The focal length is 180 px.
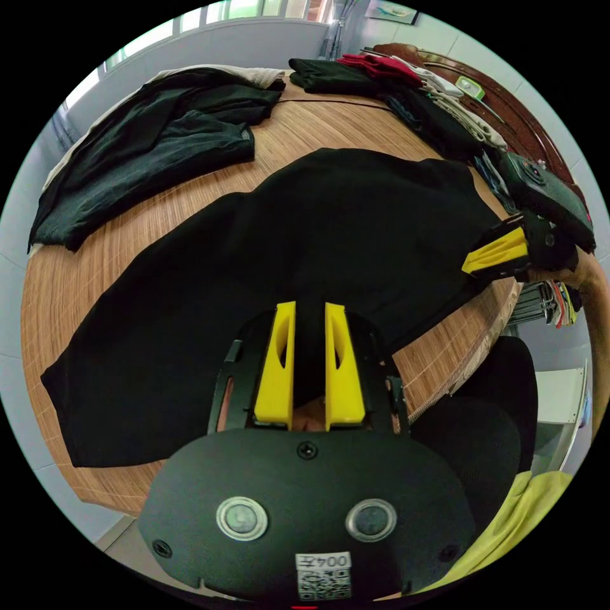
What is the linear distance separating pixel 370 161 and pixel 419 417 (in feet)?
1.368

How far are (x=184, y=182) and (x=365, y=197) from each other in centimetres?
31.6

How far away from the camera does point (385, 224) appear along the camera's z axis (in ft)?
0.737

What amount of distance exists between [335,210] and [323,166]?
93 mm

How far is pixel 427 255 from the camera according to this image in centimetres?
22.0

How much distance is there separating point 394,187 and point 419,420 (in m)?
0.357

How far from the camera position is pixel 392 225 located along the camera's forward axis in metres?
0.223

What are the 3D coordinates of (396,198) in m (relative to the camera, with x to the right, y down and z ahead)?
(0.143, -0.179, 0.232)

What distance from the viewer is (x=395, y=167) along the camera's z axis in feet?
0.813

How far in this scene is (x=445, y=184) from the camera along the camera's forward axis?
0.898 ft

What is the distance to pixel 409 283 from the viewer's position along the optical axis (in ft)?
0.706

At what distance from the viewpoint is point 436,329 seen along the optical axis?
0.709 feet

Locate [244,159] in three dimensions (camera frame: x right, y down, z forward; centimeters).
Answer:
(-11.3, -27.6, 24.7)

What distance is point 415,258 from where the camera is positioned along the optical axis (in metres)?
0.218

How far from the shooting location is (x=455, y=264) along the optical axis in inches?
8.87

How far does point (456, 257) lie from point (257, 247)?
1.021 ft

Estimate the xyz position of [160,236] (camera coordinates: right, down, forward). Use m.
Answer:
(-0.223, -0.113, 0.203)

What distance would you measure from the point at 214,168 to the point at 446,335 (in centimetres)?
47.4
